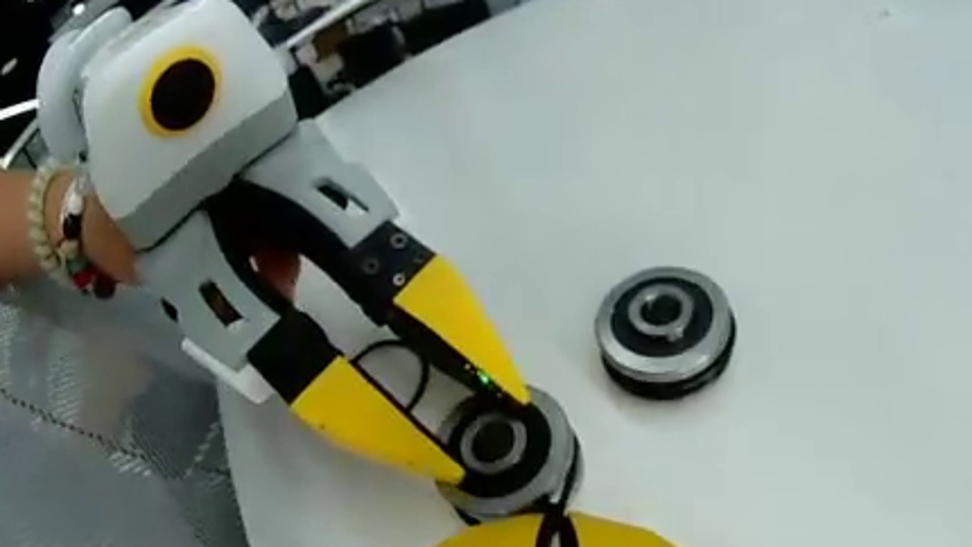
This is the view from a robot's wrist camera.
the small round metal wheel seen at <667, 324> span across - 0.041 m
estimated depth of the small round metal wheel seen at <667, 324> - 0.139 m
